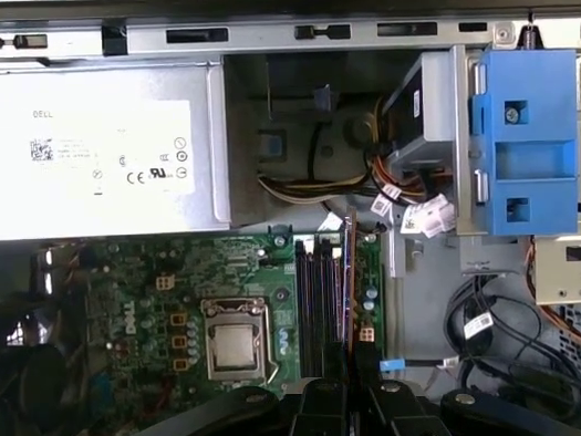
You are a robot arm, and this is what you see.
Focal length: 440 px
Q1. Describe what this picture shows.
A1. It shows the inside of an open desktop computer, with a black gripper reaching in from the bottom toward the memory slots on a green motherboard.

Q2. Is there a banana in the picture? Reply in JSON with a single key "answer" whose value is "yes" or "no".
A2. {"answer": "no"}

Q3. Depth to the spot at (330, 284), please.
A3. ~34.2 centimeters.

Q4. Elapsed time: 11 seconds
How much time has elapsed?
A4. The elapsed time is 11 seconds.

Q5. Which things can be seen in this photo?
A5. A silver power supply, a green circuit board with a processor, memory slots, a blue plastic bracket, bundled cables and part of a black gripper are in view.

